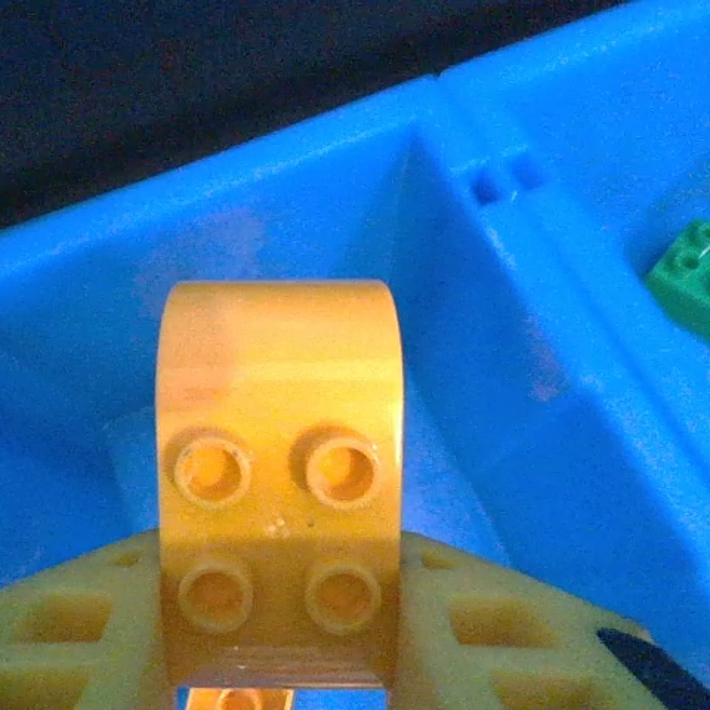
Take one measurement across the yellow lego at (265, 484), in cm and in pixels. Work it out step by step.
Actual size ≈ 3.1 cm
Edges: (159, 485), (400, 483)
Apparent size = √((400 - 159)² + (485 - 483)²) = 241 px
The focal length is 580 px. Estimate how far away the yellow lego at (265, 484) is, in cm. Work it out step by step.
Depth = focal length × actual size / apparent size = 580 × 3.1 / 241 = 7.5 cm
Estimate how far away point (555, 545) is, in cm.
15.2
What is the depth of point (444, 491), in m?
0.21
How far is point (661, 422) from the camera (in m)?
0.11
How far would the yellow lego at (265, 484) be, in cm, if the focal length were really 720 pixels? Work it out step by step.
Depth = focal length × actual size / apparent size = 720 × 3.1 / 241 = 9.3 cm
